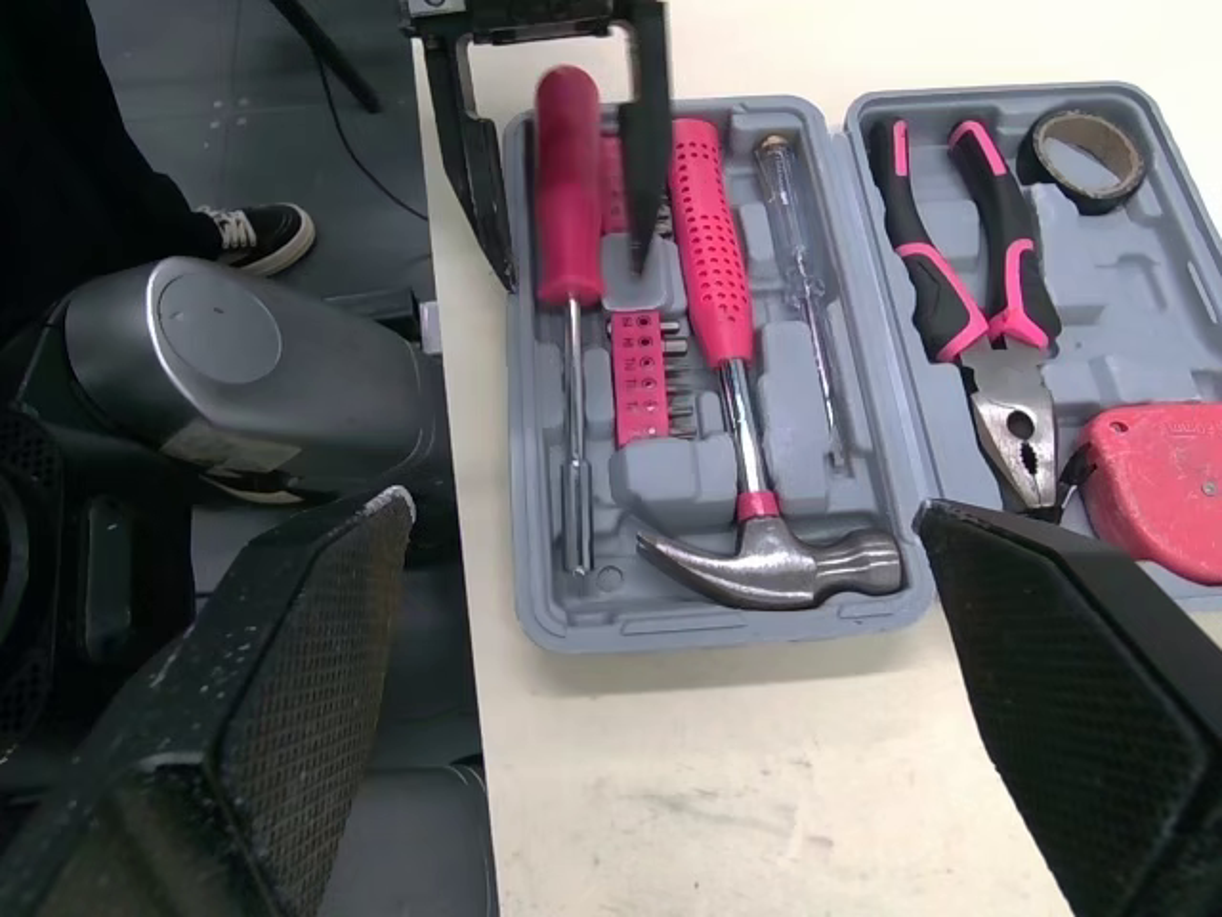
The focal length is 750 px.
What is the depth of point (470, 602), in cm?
22.8
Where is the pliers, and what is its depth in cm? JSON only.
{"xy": [999, 342], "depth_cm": 24.7}
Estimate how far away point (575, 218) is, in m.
0.249
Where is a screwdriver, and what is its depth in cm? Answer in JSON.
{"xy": [566, 115], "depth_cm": 26.0}
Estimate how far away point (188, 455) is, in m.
0.332
